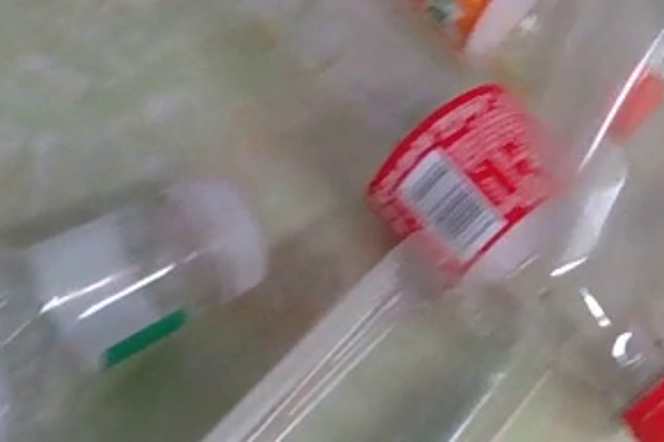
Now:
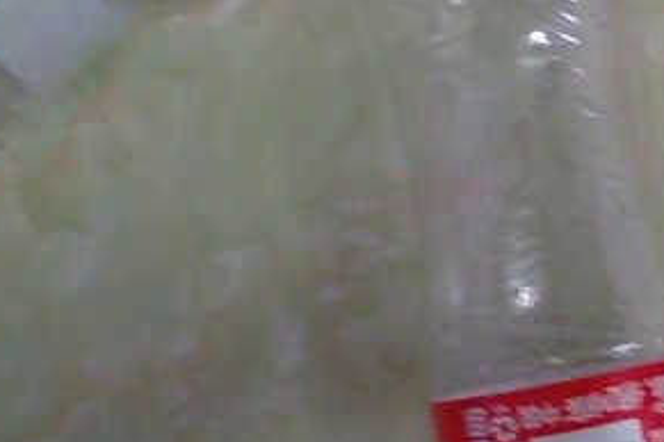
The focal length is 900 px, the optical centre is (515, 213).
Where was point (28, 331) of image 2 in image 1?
out of view
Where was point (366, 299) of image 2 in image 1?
out of view
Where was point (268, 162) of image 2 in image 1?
out of view
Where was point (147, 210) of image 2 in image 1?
out of view
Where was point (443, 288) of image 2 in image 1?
out of view
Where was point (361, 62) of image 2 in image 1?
out of view
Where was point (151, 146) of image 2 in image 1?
out of view
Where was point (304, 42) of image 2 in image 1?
out of view
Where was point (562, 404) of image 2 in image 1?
out of view
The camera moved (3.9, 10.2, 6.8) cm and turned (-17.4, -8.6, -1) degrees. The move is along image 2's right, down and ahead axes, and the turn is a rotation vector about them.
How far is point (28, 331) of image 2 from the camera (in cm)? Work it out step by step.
In image 1: out of view, so can't triangulate
Depth ≈ 20.7 cm
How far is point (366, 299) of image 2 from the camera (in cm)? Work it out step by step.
In image 1: out of view, so can't triangulate
Depth ≈ 21.7 cm
